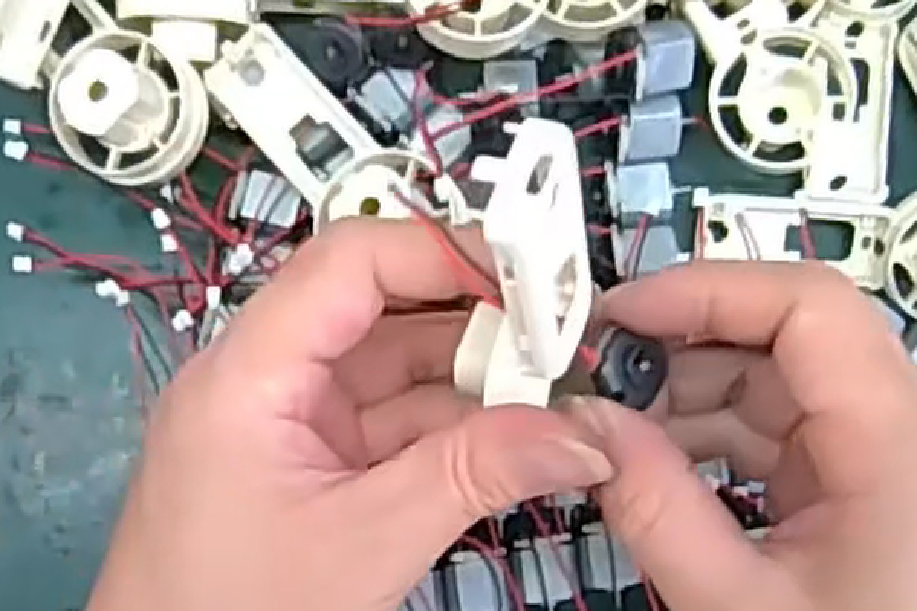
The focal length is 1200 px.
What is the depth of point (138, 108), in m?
0.308
